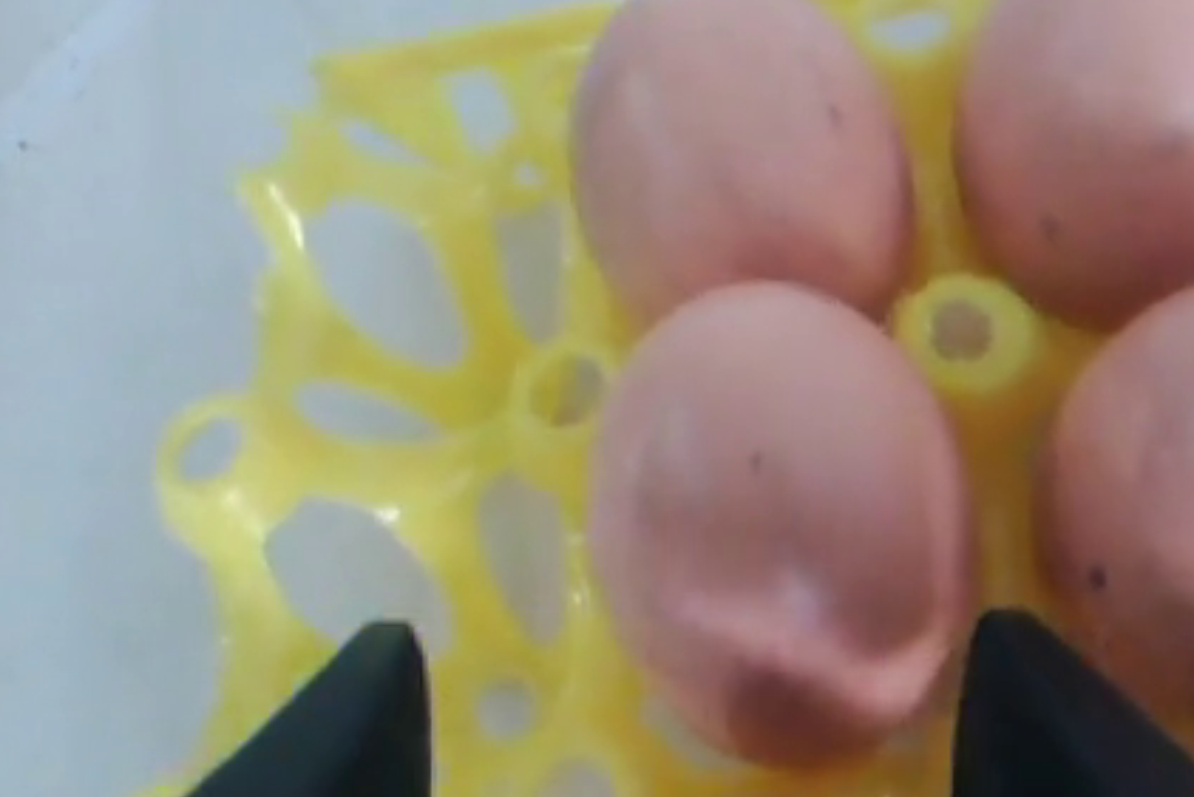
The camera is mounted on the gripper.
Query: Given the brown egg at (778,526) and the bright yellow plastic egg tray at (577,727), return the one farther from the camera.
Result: bright yellow plastic egg tray
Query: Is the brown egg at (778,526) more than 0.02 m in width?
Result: Yes.
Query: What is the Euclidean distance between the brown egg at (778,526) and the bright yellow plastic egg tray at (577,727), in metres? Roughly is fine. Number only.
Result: 0.05
